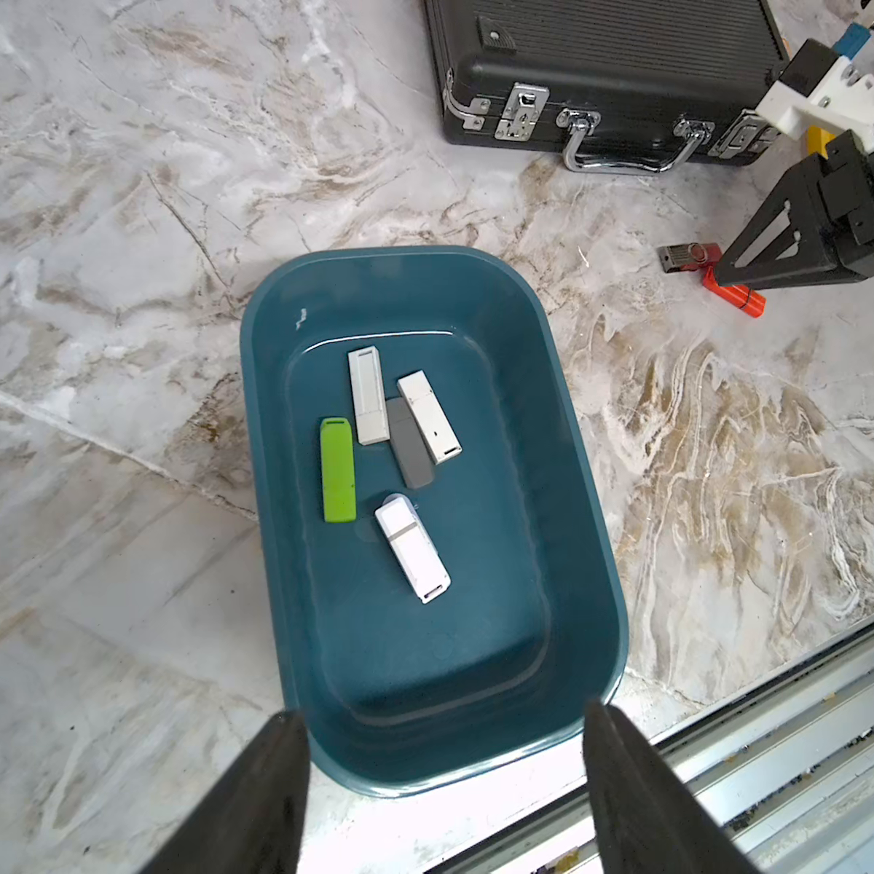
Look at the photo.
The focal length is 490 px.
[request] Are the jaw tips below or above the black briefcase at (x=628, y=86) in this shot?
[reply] below
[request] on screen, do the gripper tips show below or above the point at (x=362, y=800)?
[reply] above
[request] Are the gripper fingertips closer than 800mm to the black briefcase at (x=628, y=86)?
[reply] yes
